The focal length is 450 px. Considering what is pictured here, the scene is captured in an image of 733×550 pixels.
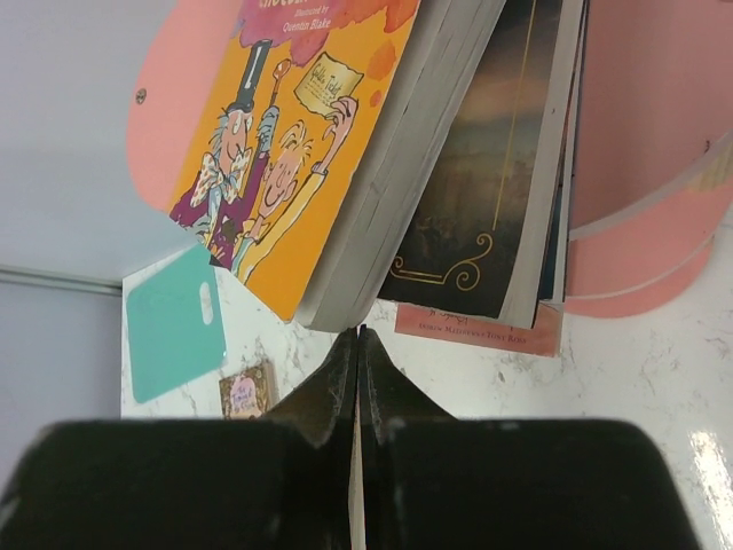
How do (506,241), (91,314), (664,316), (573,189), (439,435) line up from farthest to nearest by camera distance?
(91,314), (664,316), (573,189), (506,241), (439,435)

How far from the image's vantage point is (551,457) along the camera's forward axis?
0.032m

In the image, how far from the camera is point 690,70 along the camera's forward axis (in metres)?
0.142

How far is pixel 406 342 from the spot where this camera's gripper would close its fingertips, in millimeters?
450

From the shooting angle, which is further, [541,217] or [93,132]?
[93,132]

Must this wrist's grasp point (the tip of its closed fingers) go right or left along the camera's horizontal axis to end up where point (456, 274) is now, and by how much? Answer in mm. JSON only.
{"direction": "right", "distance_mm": 29}

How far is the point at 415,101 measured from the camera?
0.120 meters

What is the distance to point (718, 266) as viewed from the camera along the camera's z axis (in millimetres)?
417

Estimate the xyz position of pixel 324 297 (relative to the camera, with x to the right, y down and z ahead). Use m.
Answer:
(-0.011, 0.006, 0.125)

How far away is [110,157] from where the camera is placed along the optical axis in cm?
58.7

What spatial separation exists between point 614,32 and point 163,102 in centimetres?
29.2

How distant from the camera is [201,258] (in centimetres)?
87.3

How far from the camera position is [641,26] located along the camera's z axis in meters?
0.152

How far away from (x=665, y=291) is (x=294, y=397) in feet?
1.465

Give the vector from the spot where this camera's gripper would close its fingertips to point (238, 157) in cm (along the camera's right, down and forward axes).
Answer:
(-4.7, -6.7, 2.4)

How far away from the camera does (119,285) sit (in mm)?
1044

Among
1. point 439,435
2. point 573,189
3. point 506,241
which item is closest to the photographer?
point 439,435

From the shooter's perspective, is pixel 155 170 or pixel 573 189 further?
pixel 155 170

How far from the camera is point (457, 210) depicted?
0.436 feet

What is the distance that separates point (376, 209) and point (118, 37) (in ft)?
1.387

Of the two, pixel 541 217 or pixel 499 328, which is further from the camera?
pixel 499 328

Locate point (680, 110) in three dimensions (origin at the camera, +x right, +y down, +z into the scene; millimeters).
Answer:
(101, -53, 142)

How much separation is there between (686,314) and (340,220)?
44.0 centimetres

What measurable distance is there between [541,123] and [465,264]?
44 mm

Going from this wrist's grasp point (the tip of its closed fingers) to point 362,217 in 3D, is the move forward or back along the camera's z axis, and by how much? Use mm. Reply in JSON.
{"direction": "back", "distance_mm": 25}

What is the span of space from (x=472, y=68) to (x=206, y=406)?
79.0 centimetres

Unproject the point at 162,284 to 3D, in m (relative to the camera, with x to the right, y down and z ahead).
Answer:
(-0.424, 0.018, 0.933)
